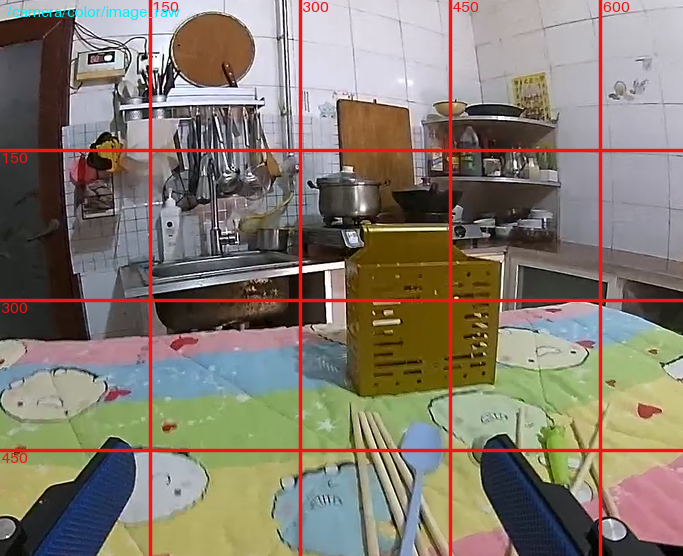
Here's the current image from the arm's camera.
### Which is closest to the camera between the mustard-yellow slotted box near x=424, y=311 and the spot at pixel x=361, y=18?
the mustard-yellow slotted box near x=424, y=311

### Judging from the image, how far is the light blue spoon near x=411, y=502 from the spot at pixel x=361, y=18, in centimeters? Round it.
227 cm

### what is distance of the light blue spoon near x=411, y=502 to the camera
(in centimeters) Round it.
23 cm

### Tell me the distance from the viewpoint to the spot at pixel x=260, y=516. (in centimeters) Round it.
23 cm

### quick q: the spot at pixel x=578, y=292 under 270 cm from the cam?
yes

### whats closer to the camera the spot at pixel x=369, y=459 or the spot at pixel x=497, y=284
the spot at pixel x=369, y=459

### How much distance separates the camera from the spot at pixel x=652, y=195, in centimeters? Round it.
159 cm

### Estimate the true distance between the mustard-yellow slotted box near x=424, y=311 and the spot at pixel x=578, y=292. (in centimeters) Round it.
138 cm

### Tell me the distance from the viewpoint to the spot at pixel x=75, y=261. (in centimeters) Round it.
141 cm

